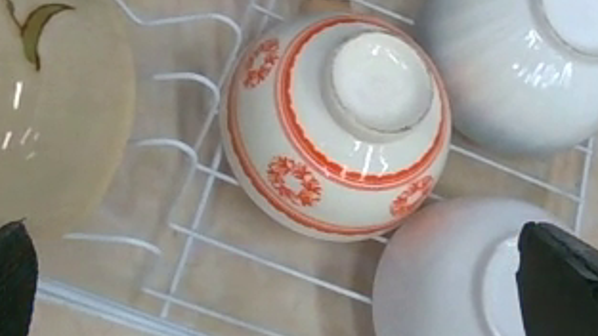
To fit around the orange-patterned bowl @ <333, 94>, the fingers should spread 102 mm.
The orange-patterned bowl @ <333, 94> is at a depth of 343 mm.
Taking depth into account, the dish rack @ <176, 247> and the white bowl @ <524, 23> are 195 mm apart.
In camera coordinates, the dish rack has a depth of 395 mm.
